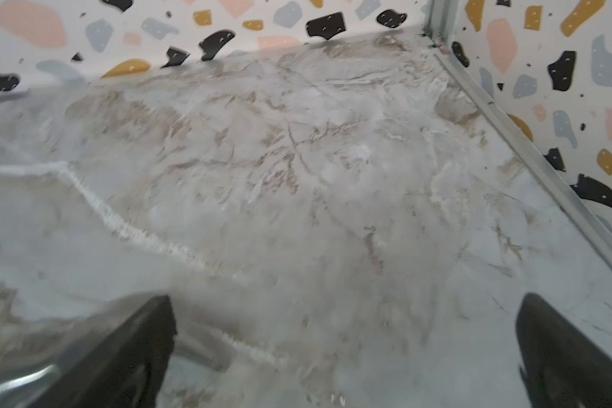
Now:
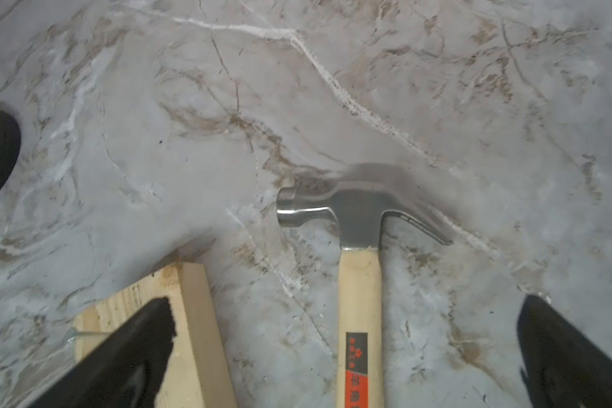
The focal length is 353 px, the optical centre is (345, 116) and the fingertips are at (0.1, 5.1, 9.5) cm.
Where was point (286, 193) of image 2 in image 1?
out of view
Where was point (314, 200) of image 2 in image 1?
[31, 363]
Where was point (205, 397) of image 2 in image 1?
out of view
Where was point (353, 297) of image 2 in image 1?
out of view
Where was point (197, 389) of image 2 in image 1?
out of view
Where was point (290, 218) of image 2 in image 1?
out of view
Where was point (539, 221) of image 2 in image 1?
[328, 308]
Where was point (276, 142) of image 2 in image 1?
[7, 298]
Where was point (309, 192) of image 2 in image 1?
[29, 353]
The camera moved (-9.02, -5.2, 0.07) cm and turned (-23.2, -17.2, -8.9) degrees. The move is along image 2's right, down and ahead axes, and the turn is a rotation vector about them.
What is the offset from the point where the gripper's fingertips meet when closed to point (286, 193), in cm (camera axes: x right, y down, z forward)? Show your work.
Same point in image 1: out of view, so can't triangulate
Estimated depth ≈ 27.3 cm
Right of the camera ≈ -4.6 cm
Down from the camera ≈ 5.6 cm
From the fingertips = (right, down, depth) - fingertips = (-4.6, 5.6, 27.3) - (0.1, 5.1, 9.5) = (-4.7, 0.5, 17.8) cm
Would the fingertips close on that exact spot? no
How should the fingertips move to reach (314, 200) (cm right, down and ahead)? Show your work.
Same point in image 1: (31, 363)
Lens distortion: small
Without the rotation = (31, 363) rotated by (23.2, 17.2, 8.9) degrees = (196, 138)
Disparity in x = 196 - 314 = -118 px
Pixels from centre = 196 - 345 = -149 px
Depth = (focal length × move right - pixels from centre × move ahead) / disparity = (353 × (-9.02) - (-149) × 0.07) / (-118) = (-3184.06 - (-10.43)) / (-118) = -3173.63 / (-118) = 26.9 cm
Right of the camera ≈ -2.4 cm
Down from the camera ≈ 6.0 cm
From the fingertips = (right, down, depth) - fingertips = (-2.4, 6.0, 26.9) - (0.1, 5.1, 9.5) = (-2.5, 0.9, 17.4) cm
Would the fingertips close on that exact spot? no
